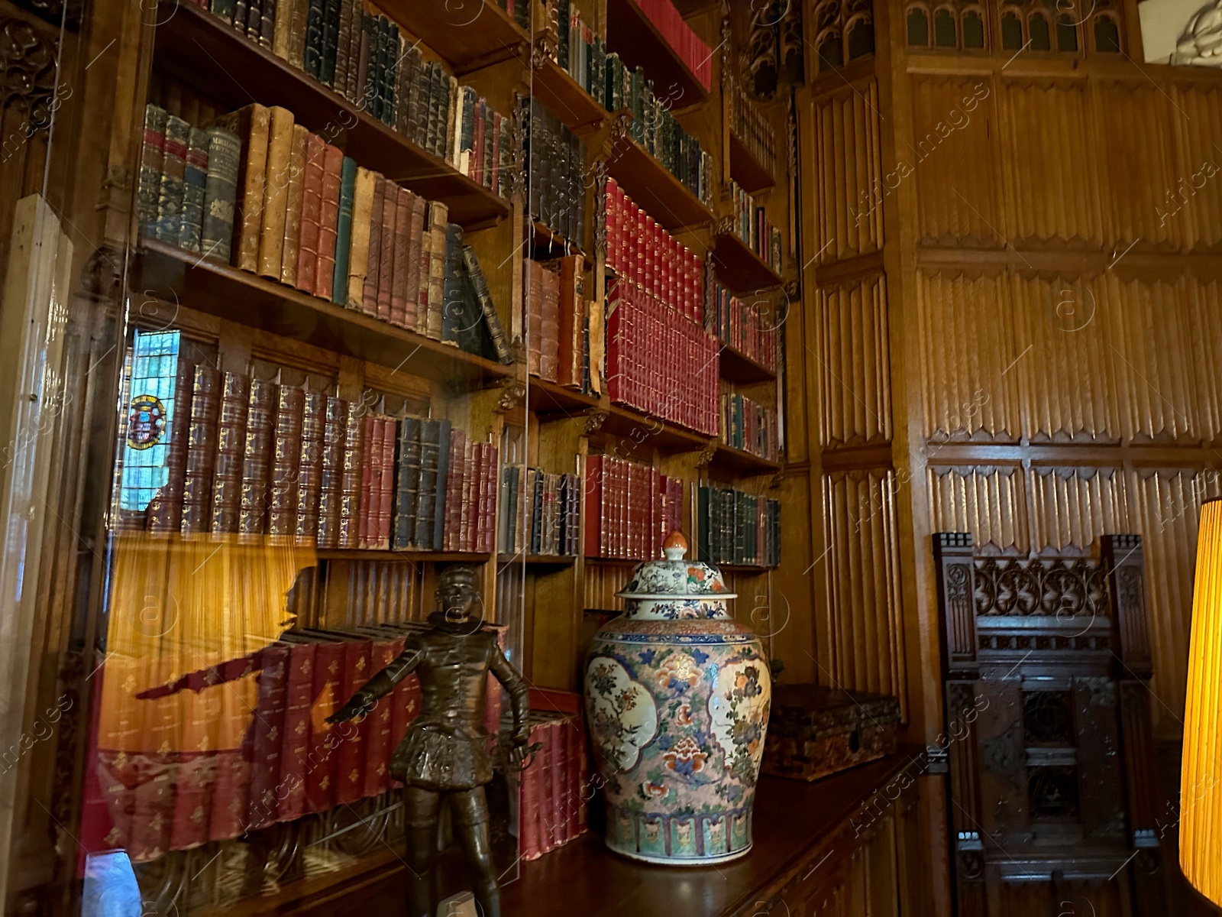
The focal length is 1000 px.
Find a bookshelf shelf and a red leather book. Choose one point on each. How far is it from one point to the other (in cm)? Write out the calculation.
Bookshelf shelf: at (303, 315), depth ≈ 167.7 cm
Red leather book: at (269, 737), depth ≈ 146.1 cm
Gap in the image plane ≈ 64.5 cm
Depth gap = 167.7 - 146.1 = 21.6 cm
Distance = sqrt(gap in the image plane^2 + depth gap^2) = sqrt(64.5^2 + 21.6^2) = 68.0 cm
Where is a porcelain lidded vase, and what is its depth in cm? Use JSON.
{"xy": [678, 715], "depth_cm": 177.3}
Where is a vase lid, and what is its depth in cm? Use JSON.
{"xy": [675, 576], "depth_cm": 191.5}
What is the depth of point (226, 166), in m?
1.50
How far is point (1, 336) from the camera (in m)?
1.29
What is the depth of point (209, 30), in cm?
151.0
